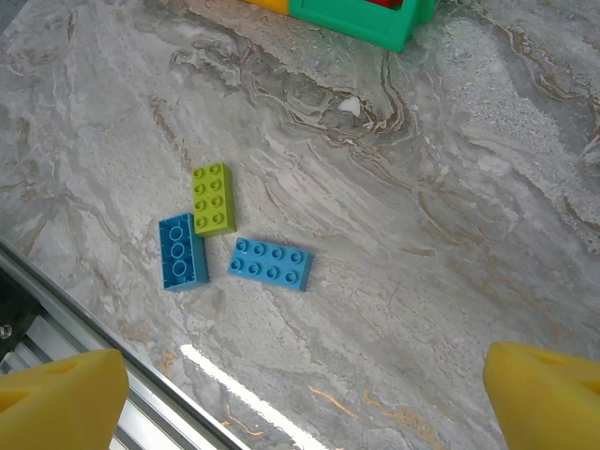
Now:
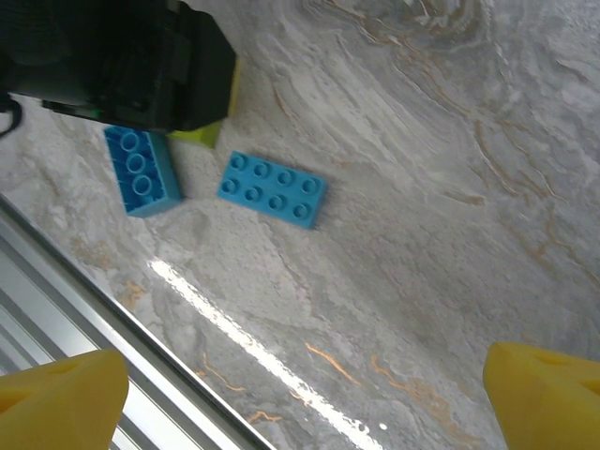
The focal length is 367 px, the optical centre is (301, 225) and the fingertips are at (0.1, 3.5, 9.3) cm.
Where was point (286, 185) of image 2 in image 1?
[278, 259]
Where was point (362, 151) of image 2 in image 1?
[336, 225]
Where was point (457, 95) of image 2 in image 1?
[401, 175]
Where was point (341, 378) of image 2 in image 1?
[341, 413]
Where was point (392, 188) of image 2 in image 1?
[362, 251]
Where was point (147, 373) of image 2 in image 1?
[181, 430]
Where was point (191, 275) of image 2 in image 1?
[213, 339]
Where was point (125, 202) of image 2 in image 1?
[165, 280]
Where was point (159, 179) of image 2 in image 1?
[192, 263]
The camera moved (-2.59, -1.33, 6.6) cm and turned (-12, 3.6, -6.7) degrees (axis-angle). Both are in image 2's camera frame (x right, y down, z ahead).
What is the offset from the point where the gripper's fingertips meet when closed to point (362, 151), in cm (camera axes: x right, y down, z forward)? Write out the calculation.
Match in image 1: (336, 225)
Lens distortion: small
With the camera's turn undone = (336, 225) rotated by (12, -3.6, 6.7) degrees = (318, 150)
Shift in x = 318 − 362 = -44 px
Pixels from centre = 318 − 301 = 17 px
Depth = (focal length × move right − pixels from centre × move ahead) / shift = (367 × (-2.59) − 17 × 6.6) / (-44) = (-950.53 − 112.2) / (-44) = -1062.73 / (-44) = 24.2 cm
Right of the camera = (x − centre x) × depth / focal length = (362 − 301) × 24.2 / 367 = 4.0 cm
Down from the camera = (y − centre y) × depth / focal length = (151 − 225) × 24.2 / 367 = -4.9 cm
From the fingertips = (right, down, depth) − fingertips = (4.0, -4.9, 24.2) − (0.1, 3.5, 9.3) = (3.9, -8.4, 14.9) cm
If I closed now, would that point be between the fingertips? no
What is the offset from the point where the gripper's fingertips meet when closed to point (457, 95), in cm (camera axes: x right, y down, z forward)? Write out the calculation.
Match in image 1: (401, 175)
Lens distortion: small
With the camera's turn undone = (401, 175) rotated by (12, -3.6, 6.7) degrees = (391, 106)
Shift in x = 391 − 457 = -66 px
Pixels from centre = 391 − 301 = 90 px
Depth = (focal length × move right − pixels from centre × move ahead) / shift = (367 × (-2.59) − 90 × 6.6) / (-66) = (-950.53 − 594) / (-66) = -1544.53 / (-66) = 23.4 cm
Right of the camera ≈ 10.0 cm
Down from the camera ≈ -8.4 cm
From the fingertips = (right, down, depth) − fingertips = (10.0, -8.4, 23.4) − (0.1, 3.5, 9.3) = (9.9, -11.9, 14.1) cm
If I closed now, would that point be between the fingertips? no
